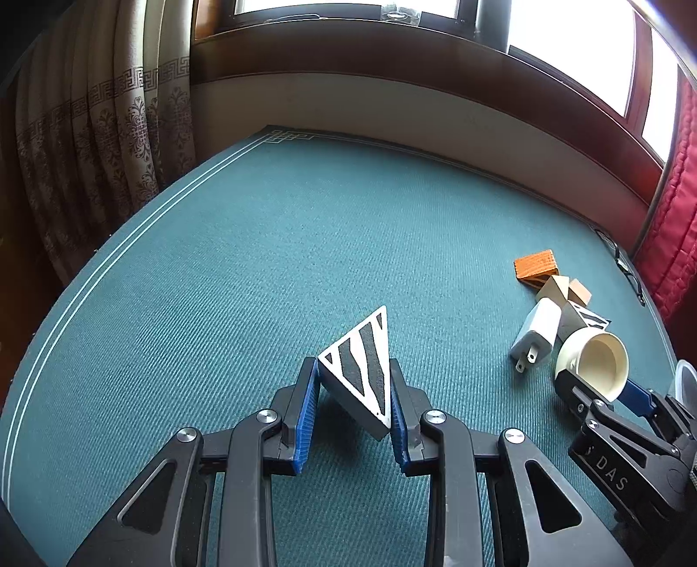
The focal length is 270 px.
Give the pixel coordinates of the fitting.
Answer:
[596, 361]

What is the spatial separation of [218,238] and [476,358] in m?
0.209

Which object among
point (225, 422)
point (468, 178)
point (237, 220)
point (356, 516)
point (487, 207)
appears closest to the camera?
point (356, 516)

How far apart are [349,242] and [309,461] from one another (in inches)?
6.21

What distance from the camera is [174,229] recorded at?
203 mm

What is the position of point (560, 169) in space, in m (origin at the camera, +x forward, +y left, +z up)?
(0.345, -0.398, 0.237)

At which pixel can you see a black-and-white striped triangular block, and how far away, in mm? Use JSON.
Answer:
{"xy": [363, 375], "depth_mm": 98}

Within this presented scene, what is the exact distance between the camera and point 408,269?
195 millimetres

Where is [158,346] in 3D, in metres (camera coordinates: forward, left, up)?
(0.130, 0.114, -0.031)

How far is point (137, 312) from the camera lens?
141mm

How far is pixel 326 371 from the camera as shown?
0.100m

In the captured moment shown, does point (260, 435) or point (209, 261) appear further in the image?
point (209, 261)

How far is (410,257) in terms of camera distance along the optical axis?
0.205 meters

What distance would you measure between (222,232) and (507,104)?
1.529 ft

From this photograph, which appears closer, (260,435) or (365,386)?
(260,435)

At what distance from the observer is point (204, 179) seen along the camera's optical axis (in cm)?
26.9

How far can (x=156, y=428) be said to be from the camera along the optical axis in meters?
0.099

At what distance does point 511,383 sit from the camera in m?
0.138

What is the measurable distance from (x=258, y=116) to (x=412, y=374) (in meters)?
0.518
